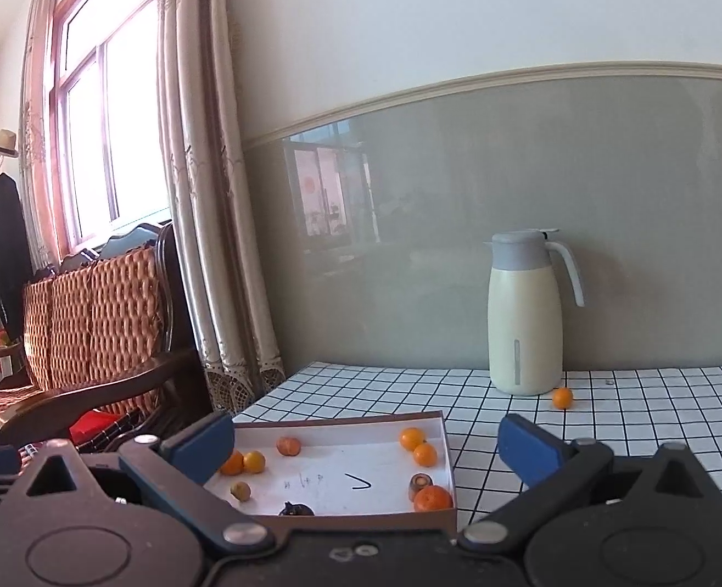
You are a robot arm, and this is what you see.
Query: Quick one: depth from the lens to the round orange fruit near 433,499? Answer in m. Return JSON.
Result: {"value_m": 0.384}
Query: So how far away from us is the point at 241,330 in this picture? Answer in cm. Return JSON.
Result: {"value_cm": 92.7}
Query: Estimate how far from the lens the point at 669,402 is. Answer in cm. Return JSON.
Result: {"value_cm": 49.8}
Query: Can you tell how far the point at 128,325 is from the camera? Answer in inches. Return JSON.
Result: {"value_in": 40.9}
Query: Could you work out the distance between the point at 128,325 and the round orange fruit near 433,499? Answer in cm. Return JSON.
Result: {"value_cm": 100.0}
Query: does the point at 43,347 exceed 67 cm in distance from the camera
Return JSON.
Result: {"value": true}
